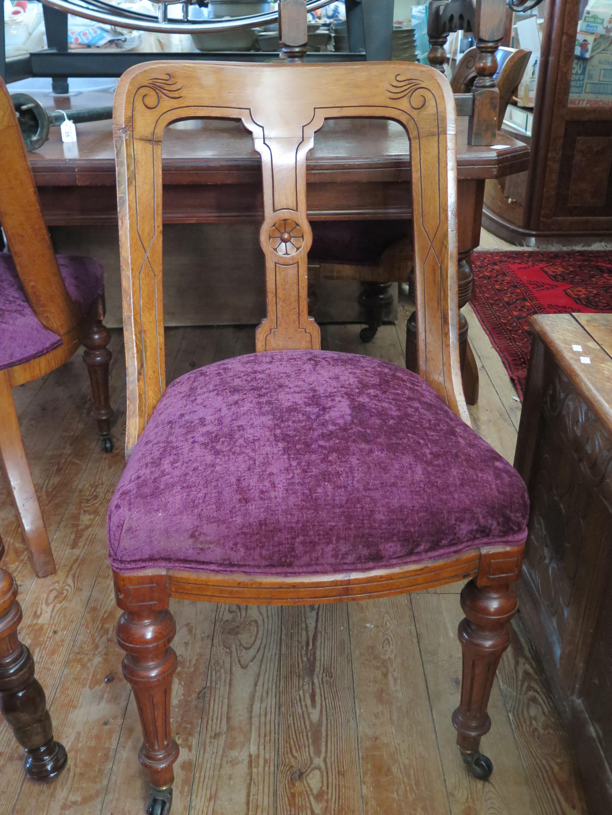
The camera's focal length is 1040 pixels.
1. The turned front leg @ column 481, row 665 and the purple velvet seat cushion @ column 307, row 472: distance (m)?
0.36m
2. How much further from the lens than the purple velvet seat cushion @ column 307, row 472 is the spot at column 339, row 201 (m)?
0.49m
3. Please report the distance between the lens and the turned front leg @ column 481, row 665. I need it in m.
1.34m
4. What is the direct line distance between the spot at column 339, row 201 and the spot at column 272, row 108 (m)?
0.29m
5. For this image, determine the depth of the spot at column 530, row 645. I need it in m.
1.64m
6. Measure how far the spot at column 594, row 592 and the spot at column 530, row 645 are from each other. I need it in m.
0.30m
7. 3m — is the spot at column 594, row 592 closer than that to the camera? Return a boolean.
true
